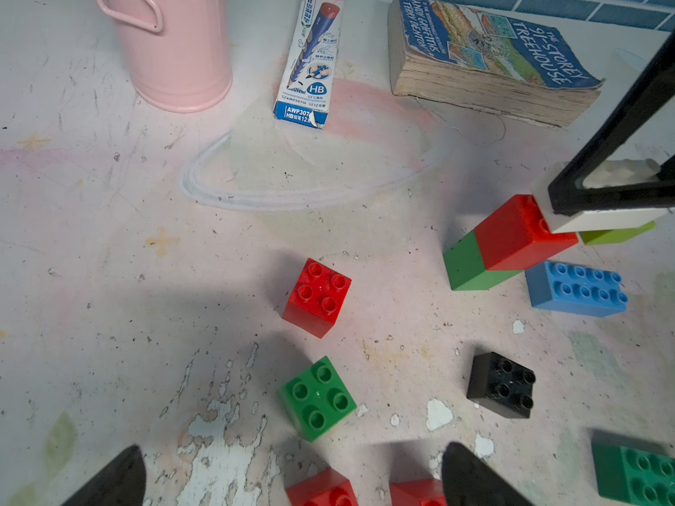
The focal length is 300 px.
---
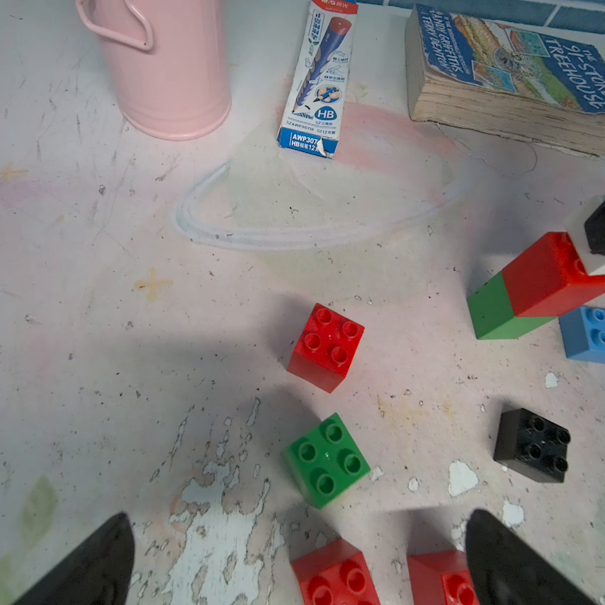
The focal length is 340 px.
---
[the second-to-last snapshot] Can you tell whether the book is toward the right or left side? right
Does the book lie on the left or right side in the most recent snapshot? right
